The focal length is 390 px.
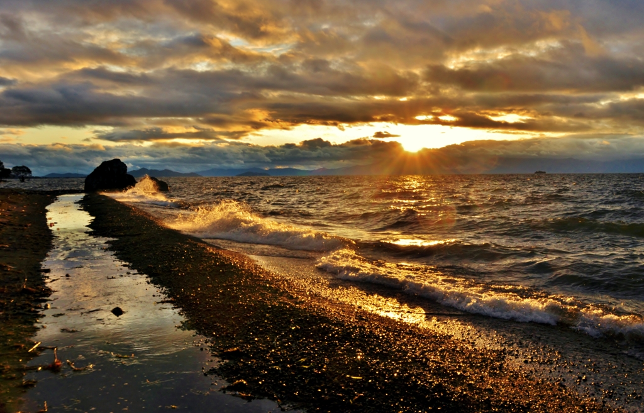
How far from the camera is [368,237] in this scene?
2198 cm

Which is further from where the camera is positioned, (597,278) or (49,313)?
(597,278)

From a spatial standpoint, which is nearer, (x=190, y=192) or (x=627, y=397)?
(x=627, y=397)

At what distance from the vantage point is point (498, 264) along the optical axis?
589 inches

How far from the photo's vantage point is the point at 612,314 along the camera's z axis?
930cm

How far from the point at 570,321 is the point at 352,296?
5.27 meters

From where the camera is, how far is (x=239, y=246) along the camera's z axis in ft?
63.9

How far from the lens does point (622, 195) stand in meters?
41.9

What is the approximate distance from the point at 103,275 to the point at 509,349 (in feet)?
36.7

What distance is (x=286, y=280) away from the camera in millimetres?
12320

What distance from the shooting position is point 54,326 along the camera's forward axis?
306 inches

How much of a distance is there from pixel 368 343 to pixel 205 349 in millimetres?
2990

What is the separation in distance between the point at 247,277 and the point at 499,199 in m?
36.2

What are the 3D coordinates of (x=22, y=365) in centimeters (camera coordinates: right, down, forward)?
(-468, 249, 613)

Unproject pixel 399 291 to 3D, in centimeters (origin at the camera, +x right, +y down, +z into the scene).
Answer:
(229, 252, 1165)

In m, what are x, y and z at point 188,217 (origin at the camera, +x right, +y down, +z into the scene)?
(-10.71, 0.86, 31.42)

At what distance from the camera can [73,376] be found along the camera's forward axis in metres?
5.79

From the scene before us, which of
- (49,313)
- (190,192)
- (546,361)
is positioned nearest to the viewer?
(546,361)

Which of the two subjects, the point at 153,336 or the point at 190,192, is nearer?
the point at 153,336

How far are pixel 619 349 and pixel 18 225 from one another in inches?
997

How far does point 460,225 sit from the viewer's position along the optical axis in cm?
2570

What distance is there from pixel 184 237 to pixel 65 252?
17.6ft

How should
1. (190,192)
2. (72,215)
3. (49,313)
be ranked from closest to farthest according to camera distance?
(49,313), (72,215), (190,192)
